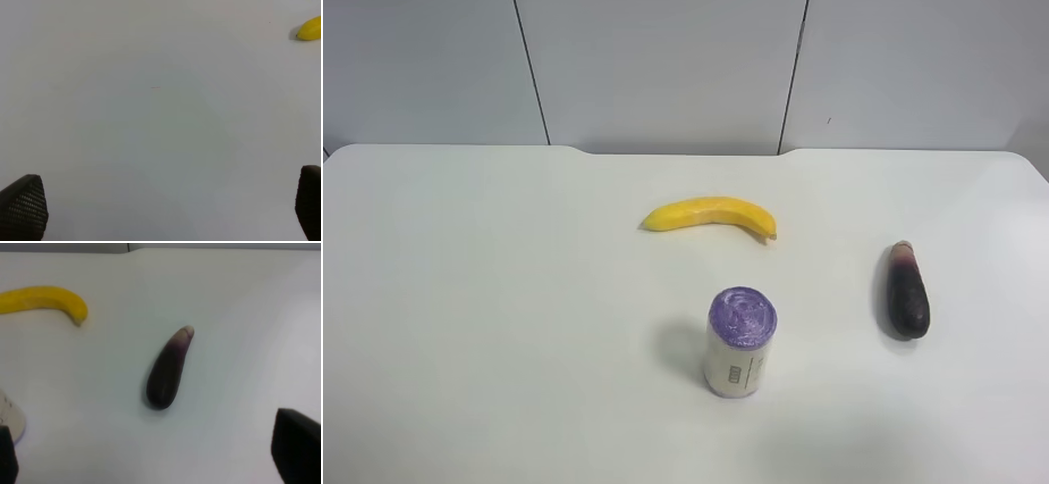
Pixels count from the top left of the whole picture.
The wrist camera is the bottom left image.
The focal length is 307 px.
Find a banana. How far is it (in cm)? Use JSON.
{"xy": [45, 299], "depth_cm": 50.8}
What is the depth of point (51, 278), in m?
0.564
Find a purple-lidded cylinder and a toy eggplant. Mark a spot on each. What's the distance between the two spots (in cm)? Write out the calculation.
Purple-lidded cylinder: pixel (10, 418), depth ≈ 35.3 cm
Toy eggplant: pixel (167, 370), depth ≈ 41.0 cm
Gap across the image ≈ 18.8 cm
Depth gap = 41.0 - 35.3 = 5.7 cm
Straight-line distance = sqrt(gap across the image^2 + depth gap^2) = sqrt(18.8^2 + 5.7^2) = 19.6 cm
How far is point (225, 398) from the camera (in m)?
0.421
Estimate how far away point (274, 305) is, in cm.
52.3
